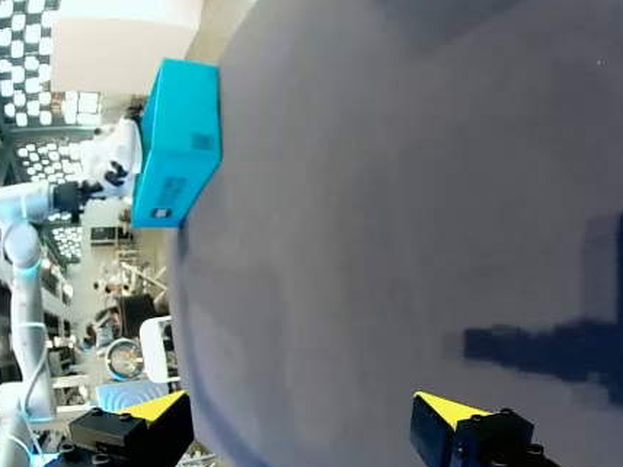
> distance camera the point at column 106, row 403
The point at column 106, row 403 sits about 2200 mm away.
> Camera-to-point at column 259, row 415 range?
It's about 422 mm away.
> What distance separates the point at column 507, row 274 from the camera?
Somewhere near 171 mm.
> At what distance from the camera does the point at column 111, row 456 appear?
It's 51 mm away.
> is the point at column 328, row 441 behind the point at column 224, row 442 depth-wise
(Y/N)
N
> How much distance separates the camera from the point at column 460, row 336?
Roughly 193 mm from the viewpoint.
